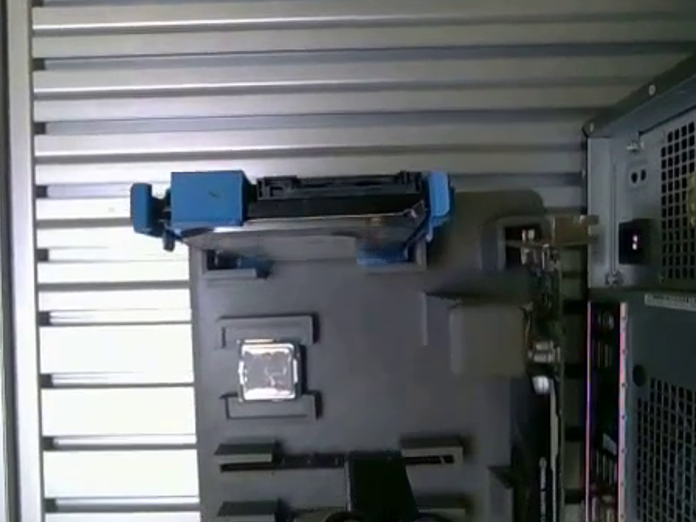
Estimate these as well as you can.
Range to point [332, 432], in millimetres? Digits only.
367
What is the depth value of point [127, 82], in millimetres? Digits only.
381
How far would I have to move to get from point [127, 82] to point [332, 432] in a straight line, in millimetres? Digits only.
250
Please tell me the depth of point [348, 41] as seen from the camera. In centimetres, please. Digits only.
38.4
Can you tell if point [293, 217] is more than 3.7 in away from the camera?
Yes
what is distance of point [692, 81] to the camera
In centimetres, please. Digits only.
26.8
